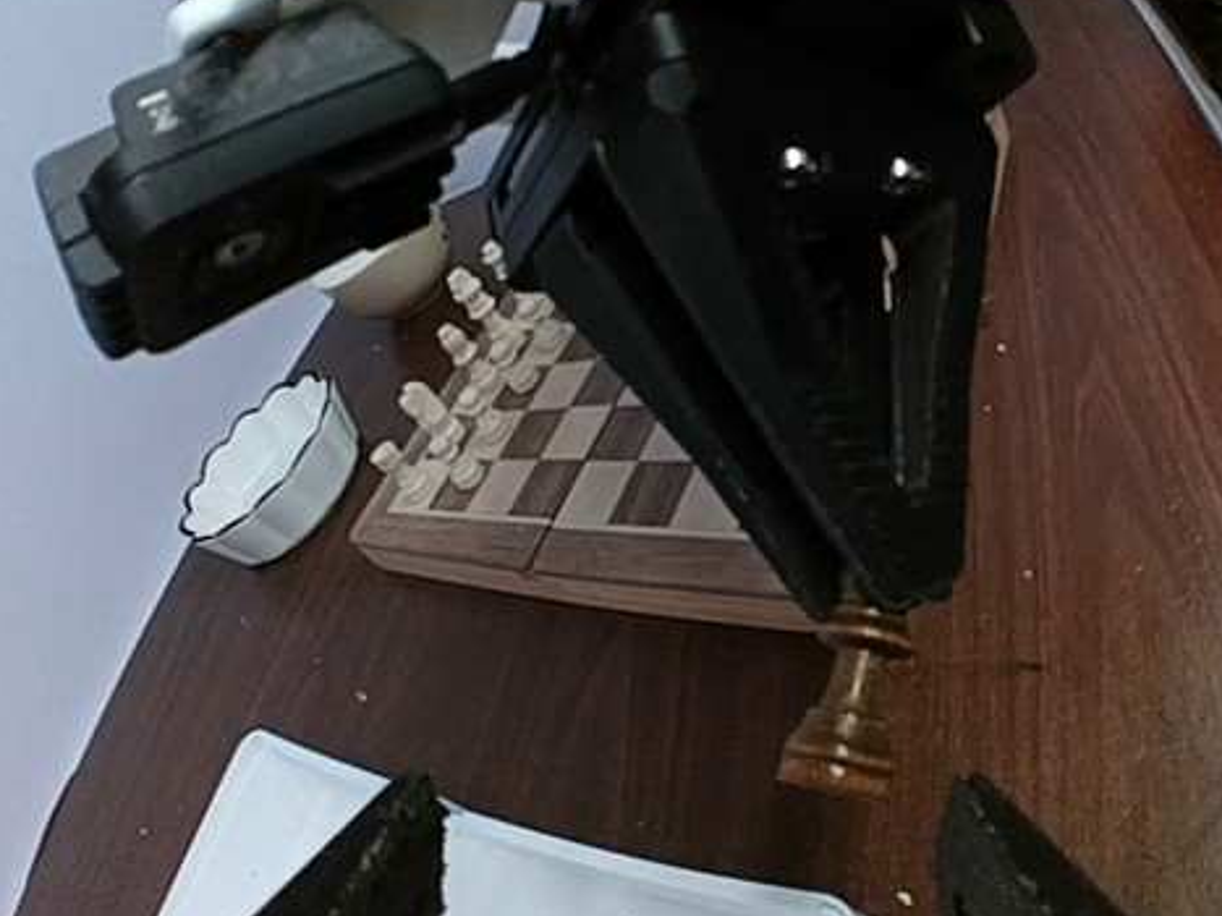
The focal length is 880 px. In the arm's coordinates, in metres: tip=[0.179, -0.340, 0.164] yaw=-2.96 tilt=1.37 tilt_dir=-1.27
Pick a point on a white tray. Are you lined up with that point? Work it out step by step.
White tray: pixel (535, 901)
Where the gripper would land if lowered vertically: below the image
Error right in the image ≈ -0.142 m
Error up in the image ≈ 0.050 m
Image right, in the arm's axes = (cos(yaw), sin(yaw)) = (cos(-2.96), sin(-2.96)) = (-0.984, -0.181)
Image up, in the arm's axes = (-sin(yaw), cos(yaw)) = (0.181, -0.984)
Move = error right × image right + error up × image up = -0.142 × (-0.984, -0.181) + 0.050 × (0.181, -0.984) = (0.149, -0.023) m
Target = tip + move = (0.179, -0.340) + (0.149, -0.023) = (0.328, -0.363) m
Distance to move = √(0.149² + (-0.023)²) = 0.151 m
Lined up (within 0.02 m)? 0.151 ≥ 0.02, so no
